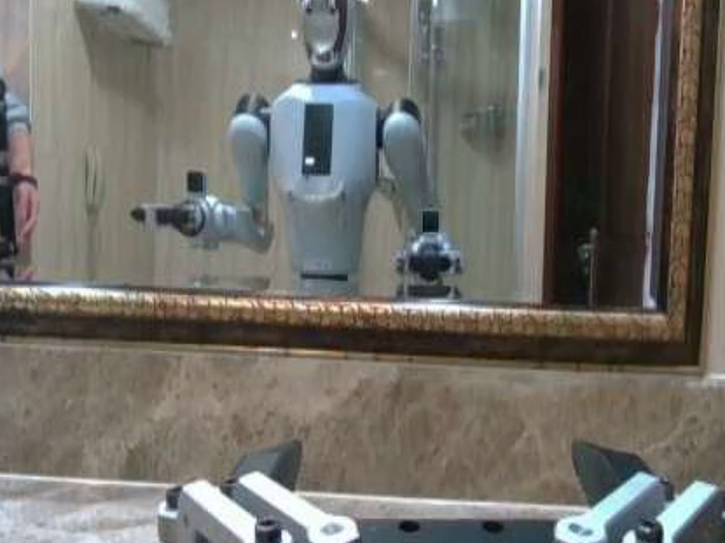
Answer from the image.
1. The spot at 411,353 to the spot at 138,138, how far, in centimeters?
About 248.8 cm, straight-line.
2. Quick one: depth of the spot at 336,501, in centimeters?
Estimated at 64.4 cm.
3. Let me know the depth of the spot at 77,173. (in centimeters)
About 238.9 cm.
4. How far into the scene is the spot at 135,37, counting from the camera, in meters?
The spot at 135,37 sits about 2.695 m away.
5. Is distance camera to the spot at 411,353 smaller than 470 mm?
No.
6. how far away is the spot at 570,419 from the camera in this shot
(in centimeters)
It's about 63.5 cm away.
